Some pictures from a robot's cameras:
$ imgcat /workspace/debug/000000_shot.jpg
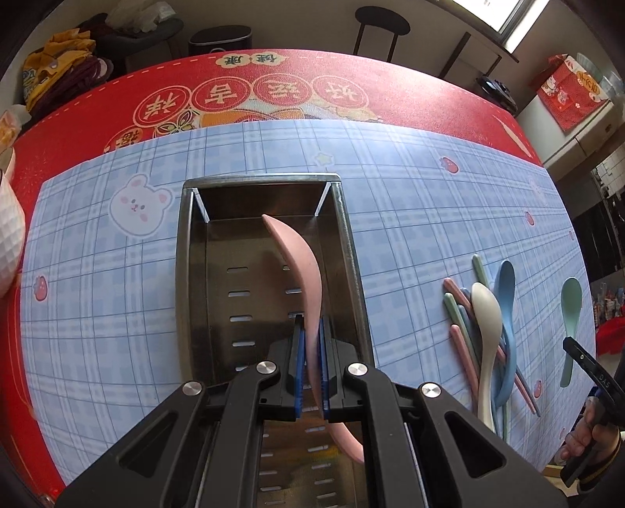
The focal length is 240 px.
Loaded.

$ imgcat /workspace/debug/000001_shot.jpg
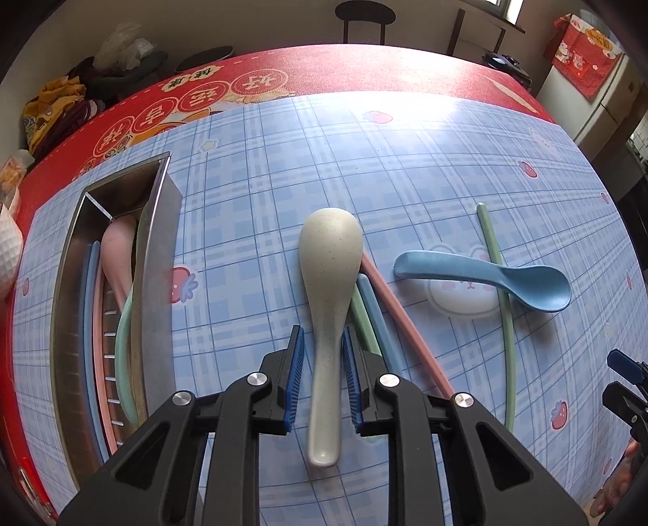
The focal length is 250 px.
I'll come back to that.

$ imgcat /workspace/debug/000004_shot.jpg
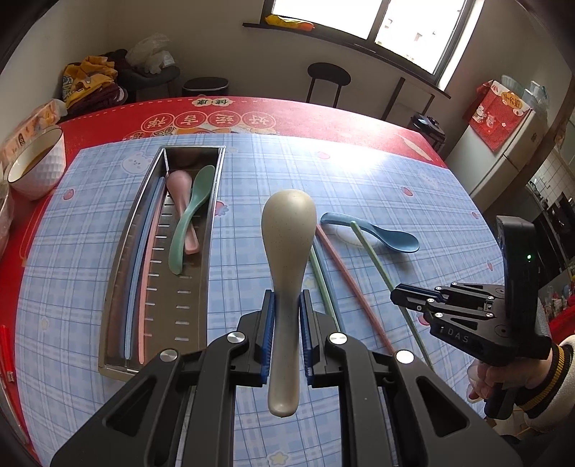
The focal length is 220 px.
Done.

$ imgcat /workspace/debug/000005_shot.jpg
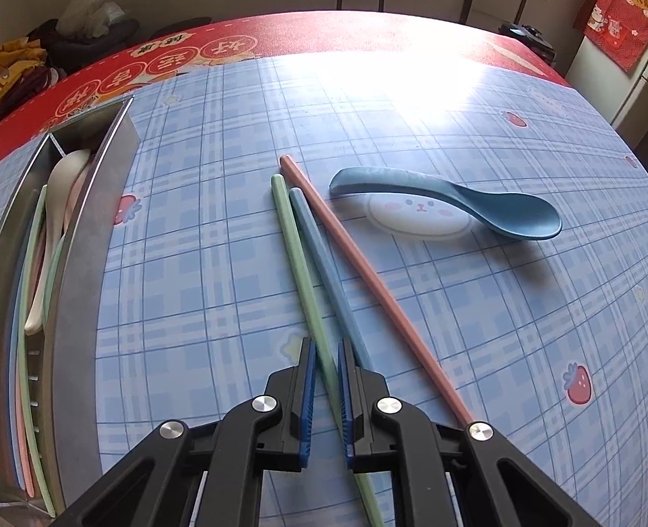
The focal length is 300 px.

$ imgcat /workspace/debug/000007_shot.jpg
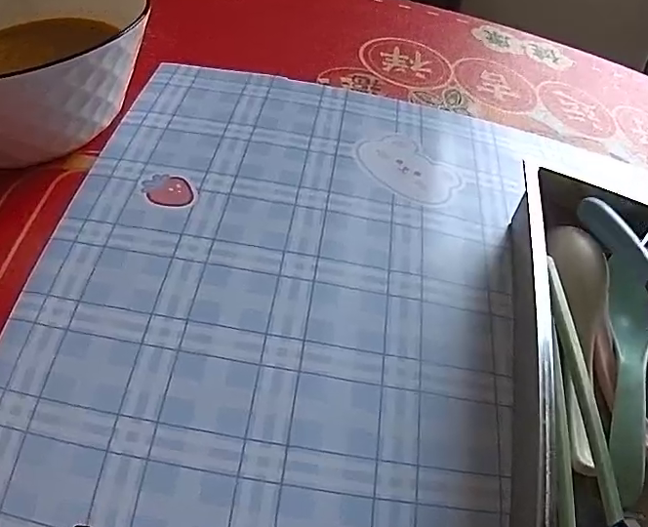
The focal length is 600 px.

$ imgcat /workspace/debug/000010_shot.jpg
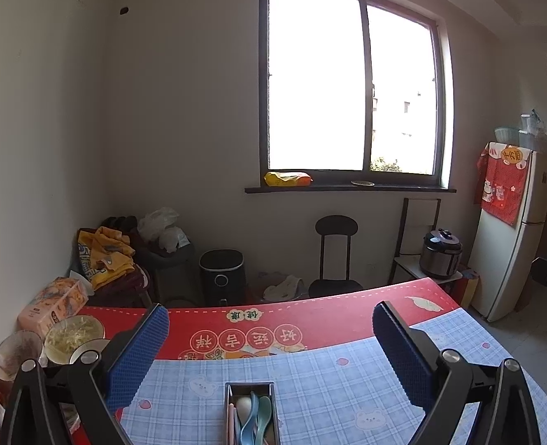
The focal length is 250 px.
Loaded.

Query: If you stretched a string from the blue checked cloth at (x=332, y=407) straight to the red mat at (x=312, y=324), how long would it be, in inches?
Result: The distance is about 10.6 in.
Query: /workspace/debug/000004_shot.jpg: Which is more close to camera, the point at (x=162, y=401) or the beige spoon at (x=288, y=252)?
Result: Going with the point at (x=162, y=401).
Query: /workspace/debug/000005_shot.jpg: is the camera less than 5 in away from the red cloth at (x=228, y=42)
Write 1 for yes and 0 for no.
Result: 0
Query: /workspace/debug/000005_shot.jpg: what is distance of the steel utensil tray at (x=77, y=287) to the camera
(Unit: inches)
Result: 4.3 in.
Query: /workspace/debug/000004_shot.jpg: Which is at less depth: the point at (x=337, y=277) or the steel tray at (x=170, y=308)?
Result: The steel tray at (x=170, y=308) is closer to the camera.
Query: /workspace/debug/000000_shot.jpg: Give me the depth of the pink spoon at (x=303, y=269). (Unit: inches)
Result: Roughly 4.4 in from the viewpoint.
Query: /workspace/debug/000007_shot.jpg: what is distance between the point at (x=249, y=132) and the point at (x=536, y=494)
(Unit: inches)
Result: About 10.0 in.
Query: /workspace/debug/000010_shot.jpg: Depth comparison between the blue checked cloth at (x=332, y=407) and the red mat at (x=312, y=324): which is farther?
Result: The red mat is deeper.
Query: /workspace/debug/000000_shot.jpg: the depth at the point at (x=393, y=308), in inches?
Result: Roughly 6.5 in.
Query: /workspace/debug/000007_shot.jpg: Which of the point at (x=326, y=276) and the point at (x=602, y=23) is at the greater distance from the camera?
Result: the point at (x=602, y=23)
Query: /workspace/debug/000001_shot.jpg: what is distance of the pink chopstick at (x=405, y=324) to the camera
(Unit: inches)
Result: Estimated at 5.0 in.
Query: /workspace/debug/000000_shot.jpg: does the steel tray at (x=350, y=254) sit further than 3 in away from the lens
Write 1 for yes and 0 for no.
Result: 1
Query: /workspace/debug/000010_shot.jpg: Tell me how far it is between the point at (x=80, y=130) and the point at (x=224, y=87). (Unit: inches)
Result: Around 29.1 in.
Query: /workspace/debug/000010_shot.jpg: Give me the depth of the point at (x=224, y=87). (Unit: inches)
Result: The camera is 45.3 in from the point at (x=224, y=87).
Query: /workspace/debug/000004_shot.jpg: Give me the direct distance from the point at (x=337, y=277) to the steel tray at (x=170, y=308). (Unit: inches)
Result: It comes to 7.1 in.
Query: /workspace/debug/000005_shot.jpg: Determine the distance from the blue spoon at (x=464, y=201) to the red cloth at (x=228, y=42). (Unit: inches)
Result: About 13.5 in, straight-line.
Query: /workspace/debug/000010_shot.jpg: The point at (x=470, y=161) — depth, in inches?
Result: Estimated at 59.8 in.
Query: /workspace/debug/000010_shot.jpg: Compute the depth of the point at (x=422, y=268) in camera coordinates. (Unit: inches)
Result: That's 55.8 in.
